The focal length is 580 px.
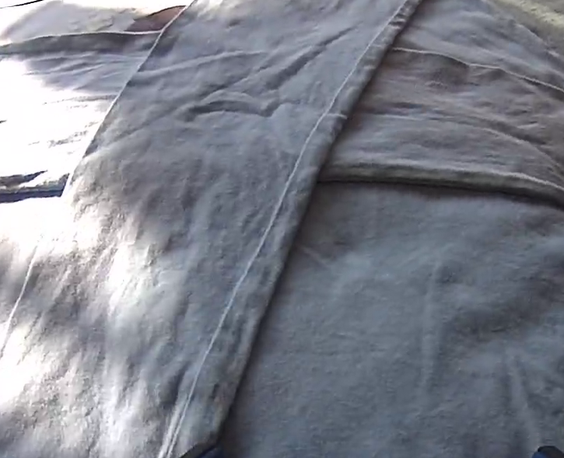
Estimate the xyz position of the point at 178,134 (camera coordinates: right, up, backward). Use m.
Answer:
(-0.045, 0.041, -0.244)

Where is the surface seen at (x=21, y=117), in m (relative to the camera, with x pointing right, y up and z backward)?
(-0.130, 0.058, -0.264)

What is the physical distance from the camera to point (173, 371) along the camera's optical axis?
176mm

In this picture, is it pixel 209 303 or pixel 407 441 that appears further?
pixel 209 303

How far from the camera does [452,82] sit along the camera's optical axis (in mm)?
274

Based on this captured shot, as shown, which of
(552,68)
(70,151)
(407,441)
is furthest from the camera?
(552,68)

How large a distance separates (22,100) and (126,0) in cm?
10.9

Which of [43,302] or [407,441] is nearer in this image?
[407,441]

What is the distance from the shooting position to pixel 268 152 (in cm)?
23.2

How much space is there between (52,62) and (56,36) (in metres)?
0.019

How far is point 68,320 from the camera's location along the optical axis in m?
0.194

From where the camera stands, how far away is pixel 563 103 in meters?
0.270

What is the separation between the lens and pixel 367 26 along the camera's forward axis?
30.0 cm

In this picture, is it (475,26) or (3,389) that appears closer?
(3,389)

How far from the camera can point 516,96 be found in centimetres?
26.8

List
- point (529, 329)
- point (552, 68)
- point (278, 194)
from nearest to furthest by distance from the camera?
point (529, 329) → point (278, 194) → point (552, 68)

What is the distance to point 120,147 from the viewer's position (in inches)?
9.48

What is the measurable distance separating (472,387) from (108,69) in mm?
231

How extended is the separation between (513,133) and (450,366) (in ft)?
0.416

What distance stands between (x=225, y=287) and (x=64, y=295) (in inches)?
2.39

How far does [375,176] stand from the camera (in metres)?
0.225

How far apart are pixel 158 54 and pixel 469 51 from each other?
16.3 cm

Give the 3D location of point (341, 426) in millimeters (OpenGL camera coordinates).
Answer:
(17, -58, -164)
